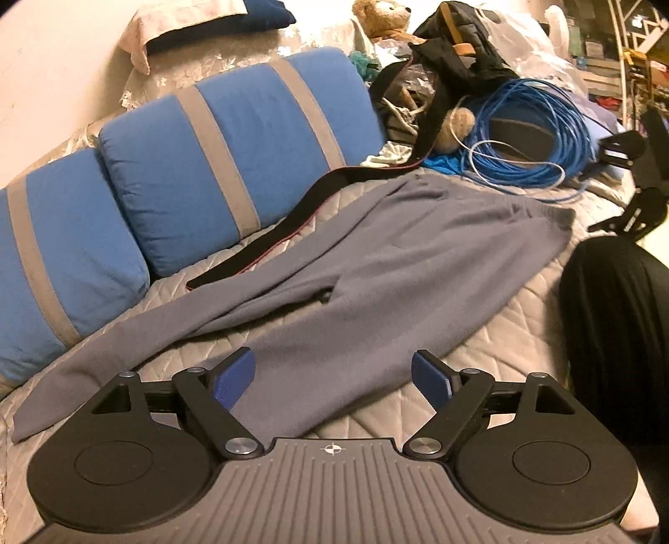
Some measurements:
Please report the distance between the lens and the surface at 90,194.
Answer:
About 42.3 centimetres.
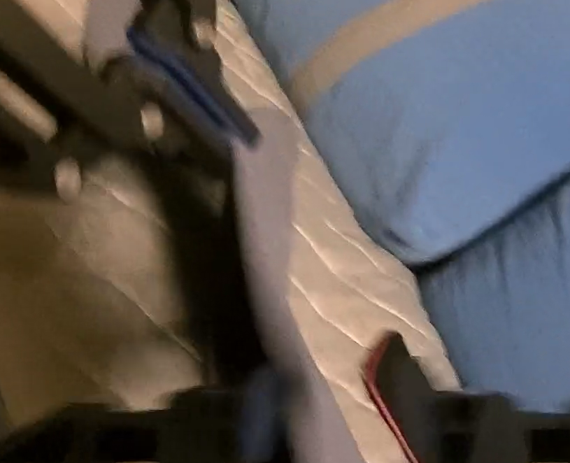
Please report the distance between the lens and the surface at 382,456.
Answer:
About 29.3 centimetres.
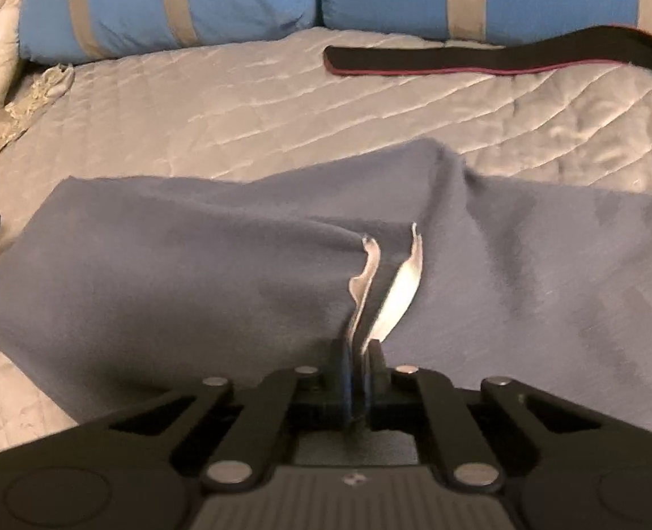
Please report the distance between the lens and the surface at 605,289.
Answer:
About 17.9 centimetres.
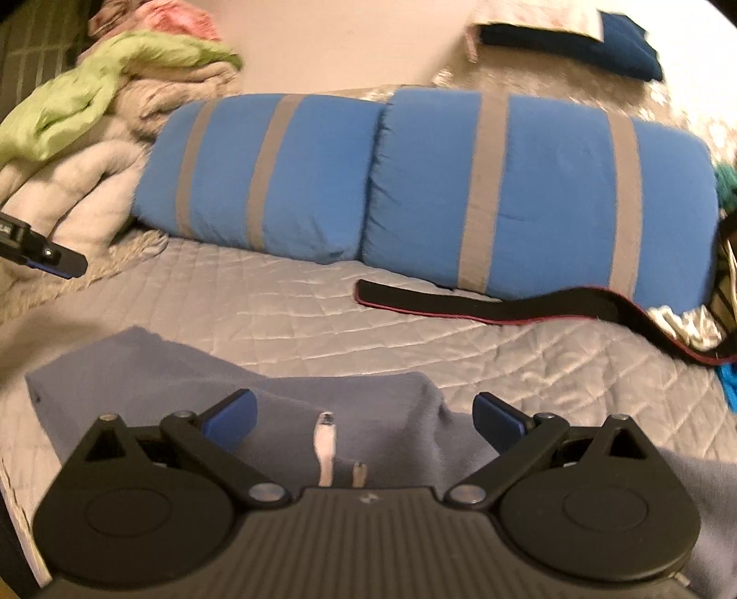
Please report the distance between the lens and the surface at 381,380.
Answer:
About 26.9 centimetres.
